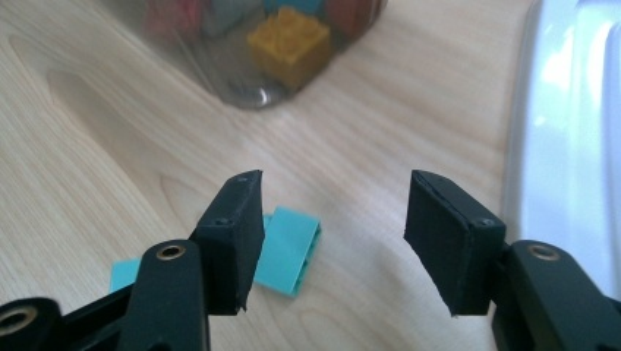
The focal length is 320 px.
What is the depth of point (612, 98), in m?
0.148
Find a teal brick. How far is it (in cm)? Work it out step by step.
Position in the image: (287, 249)
Edge pixels: (270, 288), (296, 211)
Size in the image = sqrt((296 - 270)**2 + (288 - 211)**2) = 81 px
Actual size ~ 3.2 cm
Distance from the camera = focal length * actual size / size in the image = 320 * 3.2 / 81 = 12.6 cm
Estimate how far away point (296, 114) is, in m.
0.172
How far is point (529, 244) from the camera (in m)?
0.067
